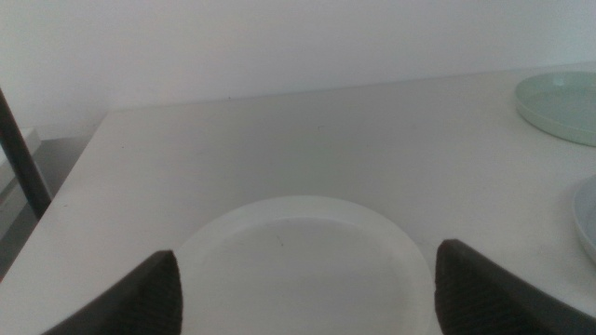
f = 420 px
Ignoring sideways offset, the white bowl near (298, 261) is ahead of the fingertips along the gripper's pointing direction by 18 centimetres.
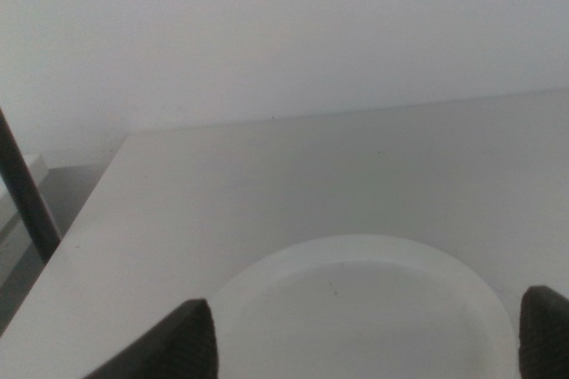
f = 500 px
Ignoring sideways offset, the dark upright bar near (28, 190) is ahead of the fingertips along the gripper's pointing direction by 28 centimetres.
